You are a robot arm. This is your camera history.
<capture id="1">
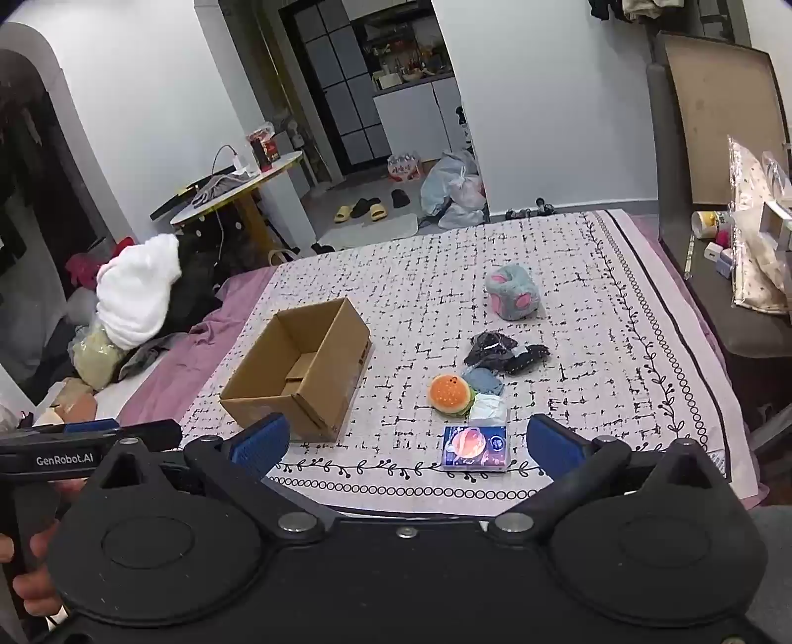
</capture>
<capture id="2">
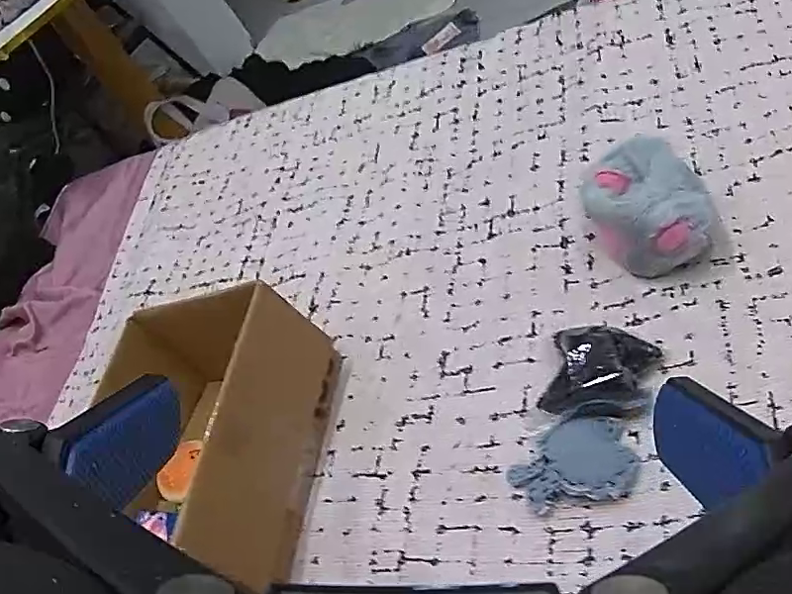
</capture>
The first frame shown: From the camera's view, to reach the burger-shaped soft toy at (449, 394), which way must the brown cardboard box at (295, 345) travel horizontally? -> right
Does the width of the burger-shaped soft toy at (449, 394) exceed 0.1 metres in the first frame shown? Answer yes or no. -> no
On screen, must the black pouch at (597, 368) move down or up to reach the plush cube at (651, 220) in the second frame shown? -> up
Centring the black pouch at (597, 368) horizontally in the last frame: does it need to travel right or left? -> left
